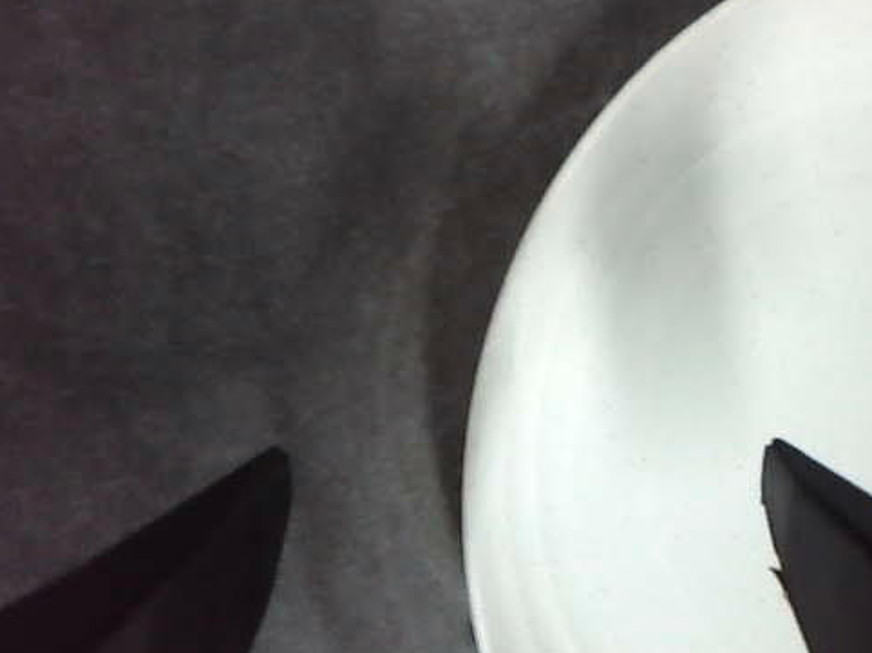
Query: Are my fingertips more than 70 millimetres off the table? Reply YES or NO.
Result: NO
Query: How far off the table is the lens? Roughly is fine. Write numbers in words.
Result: One hundred fifty-four millimetres
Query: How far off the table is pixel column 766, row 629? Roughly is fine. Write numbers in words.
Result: Zero millimetres
